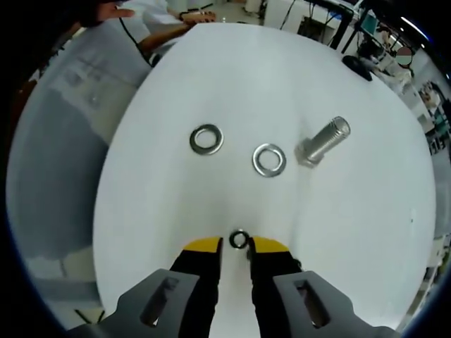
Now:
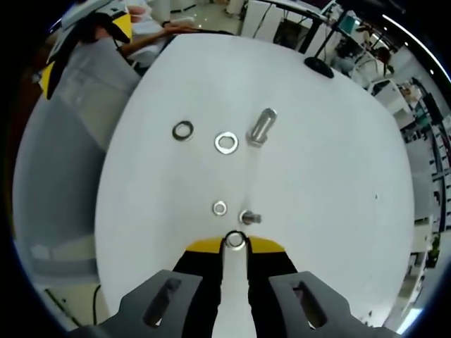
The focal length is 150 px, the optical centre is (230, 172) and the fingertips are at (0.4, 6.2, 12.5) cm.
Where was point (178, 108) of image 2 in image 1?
[199, 106]
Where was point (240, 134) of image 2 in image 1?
[286, 150]
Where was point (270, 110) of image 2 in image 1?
[343, 122]
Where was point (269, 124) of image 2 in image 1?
[336, 140]
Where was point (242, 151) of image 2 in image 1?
[290, 173]
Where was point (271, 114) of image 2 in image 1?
[344, 128]
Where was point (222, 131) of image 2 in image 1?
[261, 143]
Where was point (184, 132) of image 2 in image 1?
[207, 140]
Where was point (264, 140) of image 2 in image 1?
[320, 159]
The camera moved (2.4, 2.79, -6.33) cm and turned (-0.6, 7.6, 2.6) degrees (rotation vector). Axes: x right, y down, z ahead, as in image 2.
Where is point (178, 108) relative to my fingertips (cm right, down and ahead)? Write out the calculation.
Same point in image 1: (199, 106)
Lens distortion: too large to triangulate
Depth ~ 22.6 cm
Right of the camera ~ -8.8 cm
Down from the camera ~ -10.9 cm
From the fingertips = (right, down, depth) - fingertips = (-8.8, -10.9, 22.6) - (0.4, 6.2, 12.5) = (-9.2, -17.1, 10.1) cm
If I closed now, would that point be between the fingertips? no
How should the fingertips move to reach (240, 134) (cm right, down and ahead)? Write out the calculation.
Same point in image 1: (286, 150)
Lens distortion: too large to triangulate
Depth ~ 22.5 cm
Right of the camera = (x - centre x) * depth / focal length = (240 - 230) * 22.5 / 150 = 1.5 cm
Down from the camera = (y - centre y) * depth / focal length = (134 - 172) * 22.5 / 150 = -5.7 cm
From the fingertips = (right, down, depth) - fingertips = (1.5, -5.7, 22.5) - (0.4, 6.2, 12.5) = (1.1, -11.9, 10.0) cm
If I closed now, would that point be between the fingertips? no
